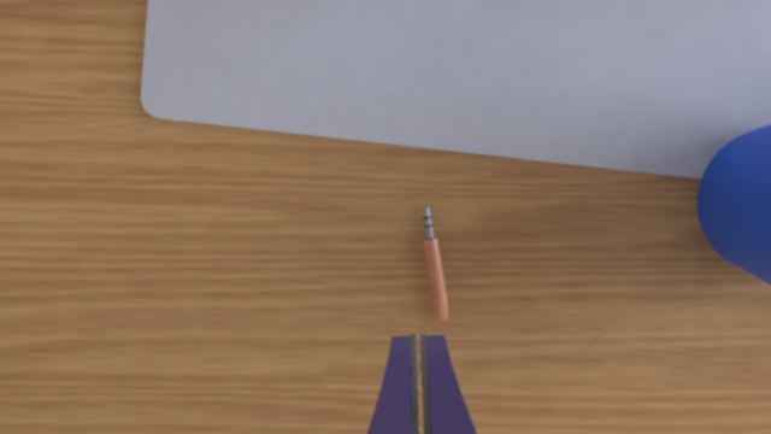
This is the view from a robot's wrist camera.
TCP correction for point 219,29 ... 8 cm to the left, 5 cm up
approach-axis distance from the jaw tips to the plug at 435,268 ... 11 cm
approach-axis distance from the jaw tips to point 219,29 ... 14 cm
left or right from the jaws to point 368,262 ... left
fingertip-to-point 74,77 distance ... 19 cm
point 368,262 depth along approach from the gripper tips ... 11 cm
